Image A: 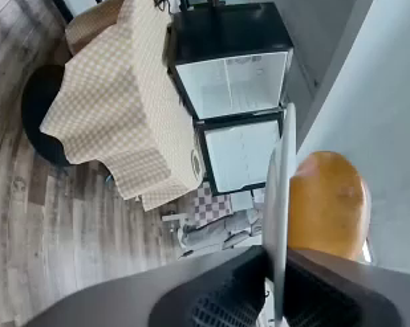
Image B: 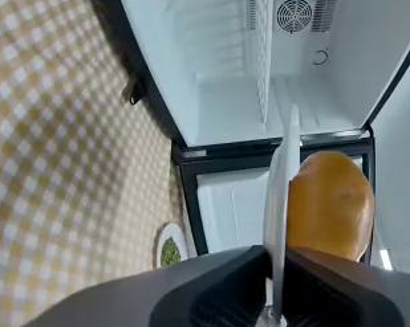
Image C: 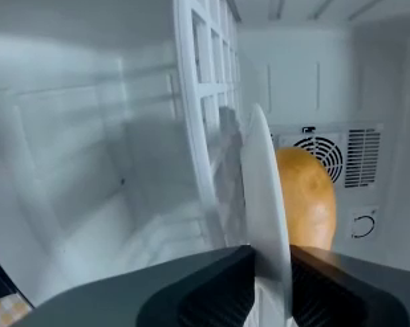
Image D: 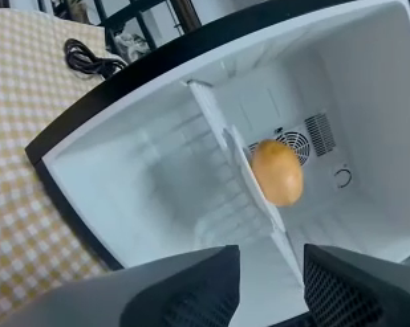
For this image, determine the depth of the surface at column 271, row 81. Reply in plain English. Maybe 343 millimeters.
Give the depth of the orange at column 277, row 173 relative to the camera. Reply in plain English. Maybe 233 millimeters.
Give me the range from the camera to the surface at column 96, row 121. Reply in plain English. Looks like 186 millimeters.
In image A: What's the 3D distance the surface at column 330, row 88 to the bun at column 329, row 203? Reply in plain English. It comes to 2441 millimeters.
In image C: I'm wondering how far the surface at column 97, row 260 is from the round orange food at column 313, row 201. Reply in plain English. I'd say 247 millimeters.
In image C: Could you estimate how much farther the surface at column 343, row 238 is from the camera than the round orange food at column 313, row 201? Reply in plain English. By about 157 millimeters.
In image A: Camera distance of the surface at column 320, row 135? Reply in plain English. 3148 millimeters or so.
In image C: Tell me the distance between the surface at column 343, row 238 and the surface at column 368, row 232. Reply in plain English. About 47 millimeters, straight-line.
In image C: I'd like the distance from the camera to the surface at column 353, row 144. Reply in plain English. Maybe 216 millimeters.
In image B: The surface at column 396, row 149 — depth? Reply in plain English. The surface at column 396, row 149 sits about 1910 millimeters away.
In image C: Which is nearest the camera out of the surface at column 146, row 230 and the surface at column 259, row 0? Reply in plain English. Closer: the surface at column 259, row 0
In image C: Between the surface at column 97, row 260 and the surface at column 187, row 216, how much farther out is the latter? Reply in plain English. Depth difference is 99 millimeters.
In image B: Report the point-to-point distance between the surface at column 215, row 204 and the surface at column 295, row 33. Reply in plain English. Somewhere around 450 millimeters.
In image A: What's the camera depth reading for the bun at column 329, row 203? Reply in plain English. The bun at column 329, row 203 sits about 108 millimeters away.
